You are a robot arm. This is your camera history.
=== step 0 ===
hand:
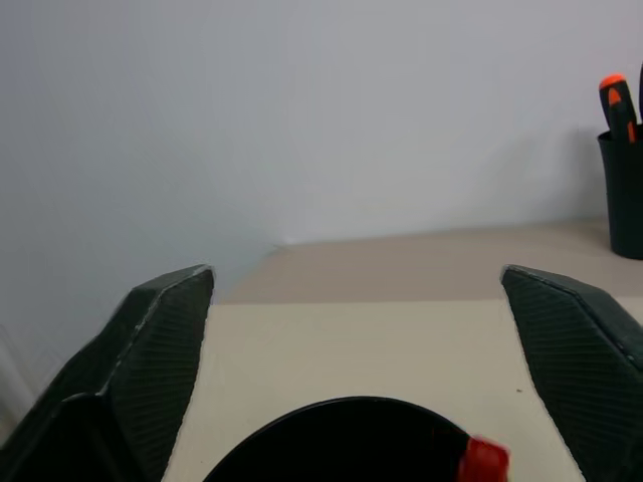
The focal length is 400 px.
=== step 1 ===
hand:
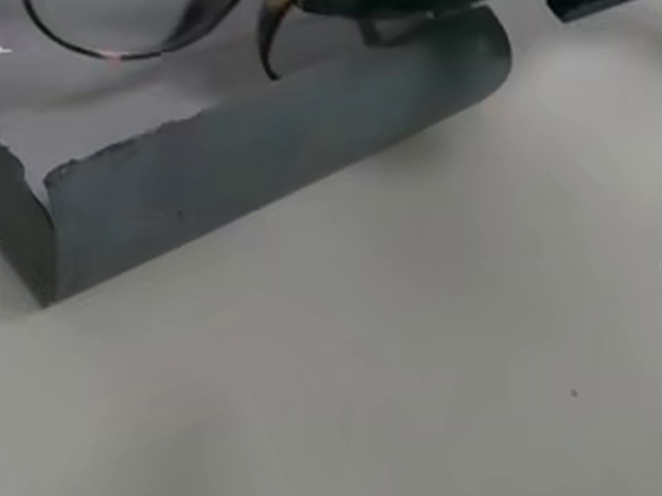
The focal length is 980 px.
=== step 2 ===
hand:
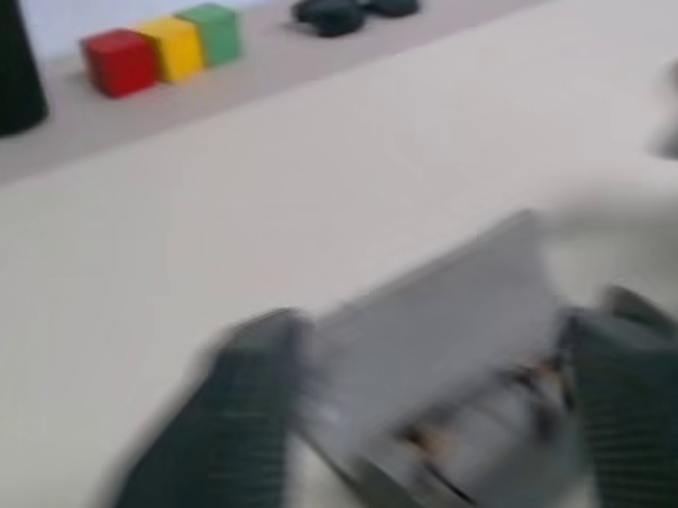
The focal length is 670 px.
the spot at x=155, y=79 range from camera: 0.566 metres
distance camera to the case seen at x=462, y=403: 0.275 metres
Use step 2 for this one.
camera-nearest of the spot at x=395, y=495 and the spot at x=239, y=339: The spot at x=239, y=339
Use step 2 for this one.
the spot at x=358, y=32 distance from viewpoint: 0.660 metres
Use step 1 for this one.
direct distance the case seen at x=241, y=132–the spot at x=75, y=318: 0.057 metres
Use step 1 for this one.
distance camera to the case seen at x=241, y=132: 0.228 metres
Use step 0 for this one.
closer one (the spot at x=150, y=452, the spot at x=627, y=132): The spot at x=150, y=452
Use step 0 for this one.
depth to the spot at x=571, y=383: 0.072 metres
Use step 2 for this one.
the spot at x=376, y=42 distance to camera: 0.634 metres
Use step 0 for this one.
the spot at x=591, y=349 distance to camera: 0.067 metres
